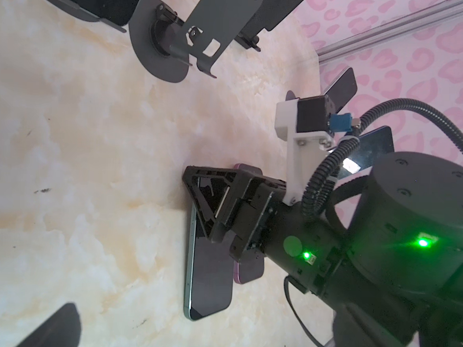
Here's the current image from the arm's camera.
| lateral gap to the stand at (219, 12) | right: 1.3 cm |
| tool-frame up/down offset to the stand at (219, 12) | up: 9.6 cm |
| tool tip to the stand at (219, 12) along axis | 18.6 cm |
